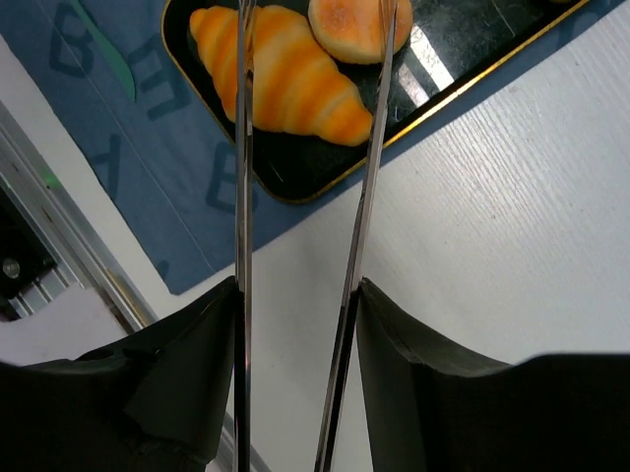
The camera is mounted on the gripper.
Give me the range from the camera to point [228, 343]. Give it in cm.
about 12.5 centimeters
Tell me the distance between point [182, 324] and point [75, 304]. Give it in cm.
about 35.3 centimeters
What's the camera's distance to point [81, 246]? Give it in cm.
about 36.7 centimeters
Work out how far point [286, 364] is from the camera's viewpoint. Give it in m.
about 0.342 meters
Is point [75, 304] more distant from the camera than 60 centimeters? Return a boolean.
false
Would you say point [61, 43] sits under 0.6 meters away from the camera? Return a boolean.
true
